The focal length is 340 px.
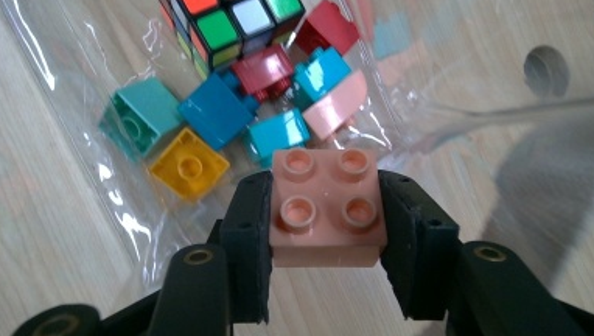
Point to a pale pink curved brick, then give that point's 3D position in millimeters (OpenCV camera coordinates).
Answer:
(335,106), at (23, -36, 201)

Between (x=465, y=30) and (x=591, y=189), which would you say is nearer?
(x=465, y=30)

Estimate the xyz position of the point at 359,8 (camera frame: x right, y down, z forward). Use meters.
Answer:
(0.045, -0.114, 0.243)

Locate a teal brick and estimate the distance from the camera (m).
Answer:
(139, 111), 0.173 m

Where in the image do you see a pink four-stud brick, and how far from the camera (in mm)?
(325,210), 93 mm

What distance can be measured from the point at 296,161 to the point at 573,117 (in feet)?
1.002

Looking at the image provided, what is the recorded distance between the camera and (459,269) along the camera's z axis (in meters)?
0.068

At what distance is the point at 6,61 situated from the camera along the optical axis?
0.612ft

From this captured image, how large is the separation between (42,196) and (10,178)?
19mm

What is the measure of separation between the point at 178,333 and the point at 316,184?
0.058m

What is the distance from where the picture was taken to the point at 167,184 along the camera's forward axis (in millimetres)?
185

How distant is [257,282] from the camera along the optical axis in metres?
0.072

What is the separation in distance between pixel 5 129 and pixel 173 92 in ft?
0.299

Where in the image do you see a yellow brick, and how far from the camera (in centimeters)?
(188, 168), 19.0 centimeters

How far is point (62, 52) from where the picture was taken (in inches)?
7.62

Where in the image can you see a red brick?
[265, 70]

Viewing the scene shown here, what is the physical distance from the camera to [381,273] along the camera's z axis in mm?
239

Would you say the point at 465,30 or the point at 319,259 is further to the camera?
the point at 465,30

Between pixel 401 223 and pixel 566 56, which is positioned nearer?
pixel 401 223

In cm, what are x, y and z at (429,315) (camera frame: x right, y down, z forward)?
(3.0, 3.3, 7.6)

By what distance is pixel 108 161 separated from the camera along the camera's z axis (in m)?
0.197

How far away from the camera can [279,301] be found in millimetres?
220

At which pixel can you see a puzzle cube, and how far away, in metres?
(227, 17), 0.161 metres
